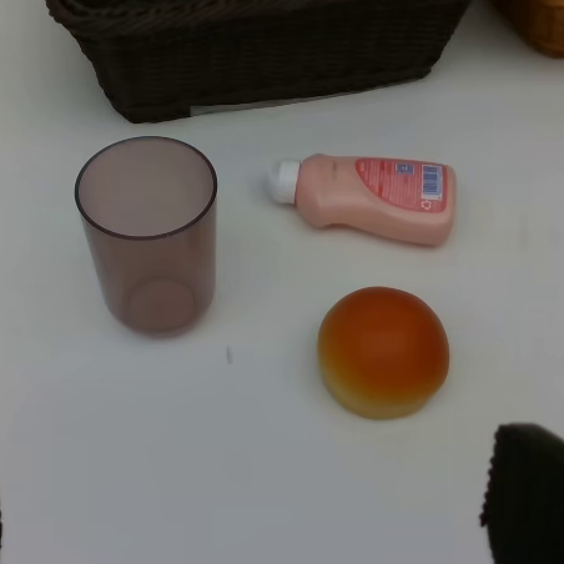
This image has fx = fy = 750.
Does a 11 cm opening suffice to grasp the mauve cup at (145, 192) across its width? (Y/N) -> Y
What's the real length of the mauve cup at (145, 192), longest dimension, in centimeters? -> roughly 10.7 cm
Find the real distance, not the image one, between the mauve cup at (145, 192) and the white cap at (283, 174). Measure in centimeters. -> roughly 11.3 cm
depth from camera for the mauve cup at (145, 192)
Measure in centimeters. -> roughly 39.1 cm
